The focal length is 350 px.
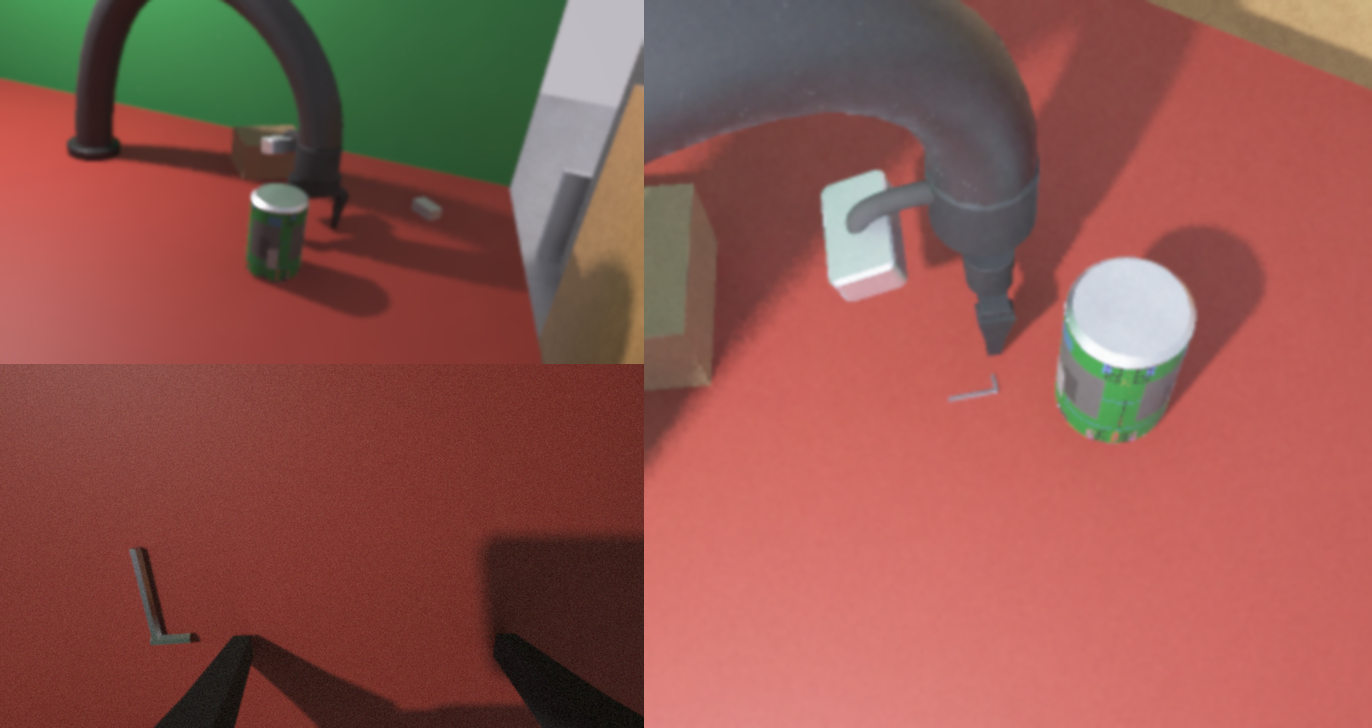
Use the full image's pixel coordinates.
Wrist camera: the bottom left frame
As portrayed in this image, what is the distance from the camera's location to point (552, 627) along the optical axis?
117 millimetres

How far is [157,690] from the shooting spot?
123mm

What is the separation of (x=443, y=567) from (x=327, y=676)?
0.055 metres

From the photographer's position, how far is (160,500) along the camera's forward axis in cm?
10.2

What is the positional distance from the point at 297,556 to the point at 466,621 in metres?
0.061

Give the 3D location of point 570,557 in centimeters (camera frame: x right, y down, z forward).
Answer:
(7.8, 0.4, 10.9)

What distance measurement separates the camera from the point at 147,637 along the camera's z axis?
11.6 centimetres

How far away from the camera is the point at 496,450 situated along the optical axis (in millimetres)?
99

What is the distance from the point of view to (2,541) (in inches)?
4.15

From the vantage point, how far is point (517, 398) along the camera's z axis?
0.095 m

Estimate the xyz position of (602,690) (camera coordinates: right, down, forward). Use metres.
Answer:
(0.102, 0.052, 0.126)

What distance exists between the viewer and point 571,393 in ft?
0.309
